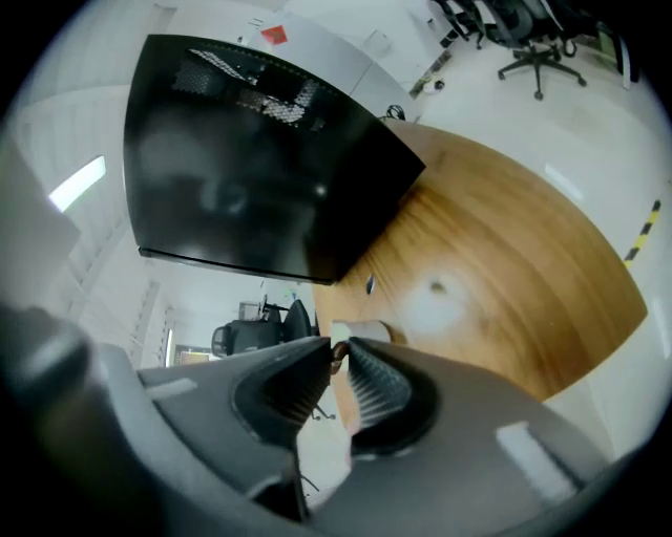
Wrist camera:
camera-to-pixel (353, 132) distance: 7 inches.
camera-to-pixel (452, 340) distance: 7 inches.
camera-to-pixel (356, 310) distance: 14 inches.
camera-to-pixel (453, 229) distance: 8 inches.
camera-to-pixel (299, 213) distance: 10 inches.
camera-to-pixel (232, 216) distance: 9 inches.
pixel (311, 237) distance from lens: 12 inches.
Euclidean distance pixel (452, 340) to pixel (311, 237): 12 inches.
